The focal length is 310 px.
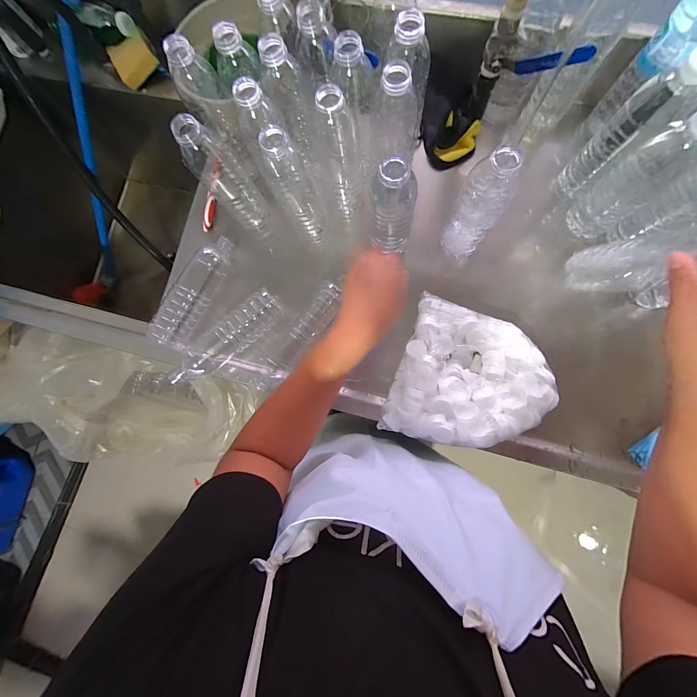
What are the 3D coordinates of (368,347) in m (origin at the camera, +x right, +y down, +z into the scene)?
(0.022, -0.002, 0.338)

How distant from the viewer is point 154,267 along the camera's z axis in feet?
3.373

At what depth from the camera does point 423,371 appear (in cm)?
44.2

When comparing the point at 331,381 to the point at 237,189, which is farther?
the point at 237,189

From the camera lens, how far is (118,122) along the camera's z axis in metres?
0.855

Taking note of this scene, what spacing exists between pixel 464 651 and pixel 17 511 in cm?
218.3

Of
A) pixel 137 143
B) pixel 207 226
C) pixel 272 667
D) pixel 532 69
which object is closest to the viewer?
pixel 272 667

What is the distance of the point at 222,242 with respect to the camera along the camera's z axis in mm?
520

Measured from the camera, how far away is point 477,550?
0.245 m

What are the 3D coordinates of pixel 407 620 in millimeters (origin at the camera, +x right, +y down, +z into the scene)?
(36, 164, 186)

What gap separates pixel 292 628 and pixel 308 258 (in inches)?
20.57

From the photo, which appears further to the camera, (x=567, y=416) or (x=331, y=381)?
(x=567, y=416)

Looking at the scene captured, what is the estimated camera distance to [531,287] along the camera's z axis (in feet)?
1.965

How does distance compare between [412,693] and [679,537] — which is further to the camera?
[679,537]

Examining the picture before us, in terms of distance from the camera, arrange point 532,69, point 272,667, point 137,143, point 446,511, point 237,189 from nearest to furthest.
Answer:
point 272,667
point 446,511
point 532,69
point 237,189
point 137,143

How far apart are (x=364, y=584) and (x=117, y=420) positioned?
1.033 metres

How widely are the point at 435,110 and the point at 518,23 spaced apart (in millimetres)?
145

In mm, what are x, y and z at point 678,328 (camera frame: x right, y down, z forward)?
(313, -19, 291)

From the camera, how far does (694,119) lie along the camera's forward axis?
0.303m

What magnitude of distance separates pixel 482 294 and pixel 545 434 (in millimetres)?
276

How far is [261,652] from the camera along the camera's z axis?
0.524 ft

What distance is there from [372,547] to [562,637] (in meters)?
0.141

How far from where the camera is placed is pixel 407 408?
0.441 metres
